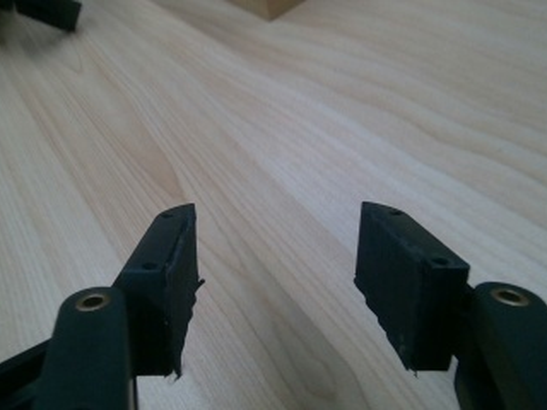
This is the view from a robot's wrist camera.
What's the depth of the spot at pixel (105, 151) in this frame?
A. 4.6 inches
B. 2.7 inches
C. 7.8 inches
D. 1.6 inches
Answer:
C.
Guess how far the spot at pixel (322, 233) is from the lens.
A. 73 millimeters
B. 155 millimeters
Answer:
B.
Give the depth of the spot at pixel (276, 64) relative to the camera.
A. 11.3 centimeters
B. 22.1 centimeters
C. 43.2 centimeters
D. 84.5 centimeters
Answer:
B.
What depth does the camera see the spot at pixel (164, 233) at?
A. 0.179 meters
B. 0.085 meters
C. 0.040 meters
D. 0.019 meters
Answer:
B.
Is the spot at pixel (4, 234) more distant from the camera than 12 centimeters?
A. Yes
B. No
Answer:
A.
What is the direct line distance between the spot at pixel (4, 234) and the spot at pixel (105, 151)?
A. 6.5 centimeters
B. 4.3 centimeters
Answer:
A.
